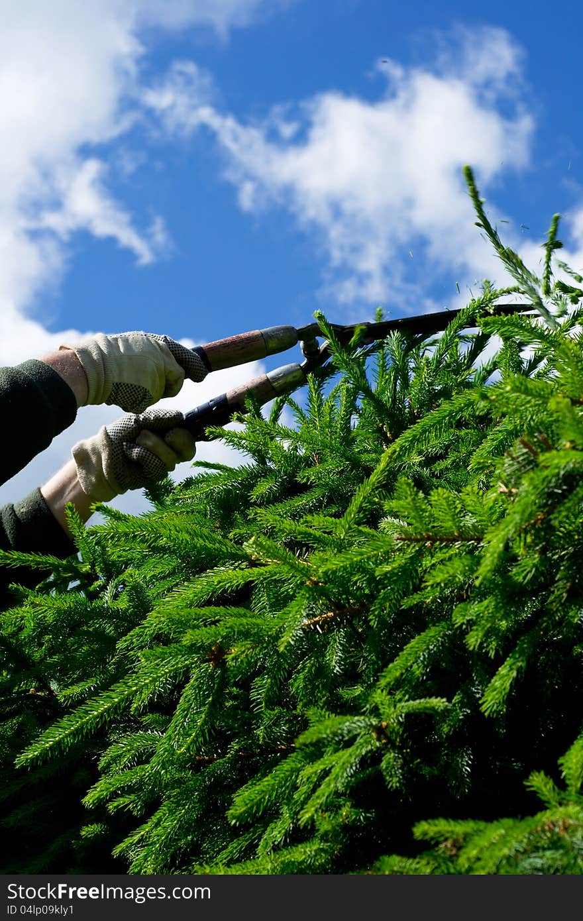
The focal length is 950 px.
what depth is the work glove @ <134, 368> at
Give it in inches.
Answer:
40.0in
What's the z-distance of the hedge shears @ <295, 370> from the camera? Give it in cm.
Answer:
100.5cm
